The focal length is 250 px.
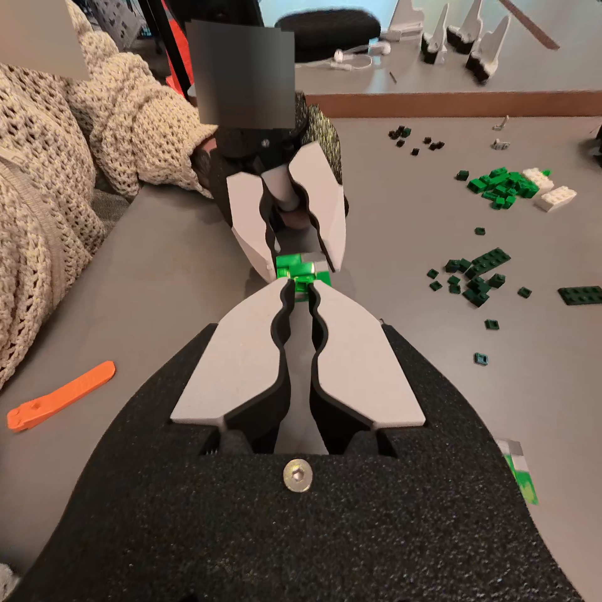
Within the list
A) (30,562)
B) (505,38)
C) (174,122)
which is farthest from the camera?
(505,38)

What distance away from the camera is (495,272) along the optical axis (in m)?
0.24

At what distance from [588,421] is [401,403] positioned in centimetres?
20.6

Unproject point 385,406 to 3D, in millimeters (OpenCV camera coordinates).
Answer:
(22, 28, 66)

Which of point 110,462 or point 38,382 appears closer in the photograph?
point 110,462

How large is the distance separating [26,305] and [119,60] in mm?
286

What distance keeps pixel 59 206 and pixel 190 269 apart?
126 mm

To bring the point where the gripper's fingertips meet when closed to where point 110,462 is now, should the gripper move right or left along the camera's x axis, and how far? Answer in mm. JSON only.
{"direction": "left", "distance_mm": 41}

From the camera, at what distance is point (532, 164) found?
0.31 m

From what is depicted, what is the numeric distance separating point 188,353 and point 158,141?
1.024ft

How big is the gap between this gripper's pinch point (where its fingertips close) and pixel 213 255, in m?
0.16

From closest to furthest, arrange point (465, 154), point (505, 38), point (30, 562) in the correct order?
point (30, 562) → point (465, 154) → point (505, 38)

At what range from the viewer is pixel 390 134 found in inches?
14.25

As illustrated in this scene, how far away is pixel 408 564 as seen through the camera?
3.9 centimetres

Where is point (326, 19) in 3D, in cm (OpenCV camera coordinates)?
(4.4, -48.6, 43.7)

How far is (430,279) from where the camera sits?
23.9 centimetres

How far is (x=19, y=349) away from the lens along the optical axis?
0.20 m

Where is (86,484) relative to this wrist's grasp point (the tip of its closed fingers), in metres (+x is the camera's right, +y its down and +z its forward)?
(-0.044, 0.047, -0.092)

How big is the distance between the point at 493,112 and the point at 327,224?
1.328 feet

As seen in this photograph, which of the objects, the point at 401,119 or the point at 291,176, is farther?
the point at 401,119

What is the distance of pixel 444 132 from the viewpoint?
1.185 feet

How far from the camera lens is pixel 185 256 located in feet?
0.90

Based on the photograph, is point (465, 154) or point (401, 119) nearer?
point (465, 154)

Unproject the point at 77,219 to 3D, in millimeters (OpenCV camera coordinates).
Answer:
(-229, -84, 259)

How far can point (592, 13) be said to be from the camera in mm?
488

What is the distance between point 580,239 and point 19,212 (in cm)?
49.1

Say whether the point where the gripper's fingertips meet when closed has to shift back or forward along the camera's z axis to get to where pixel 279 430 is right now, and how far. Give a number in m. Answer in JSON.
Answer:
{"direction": "forward", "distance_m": 0.038}
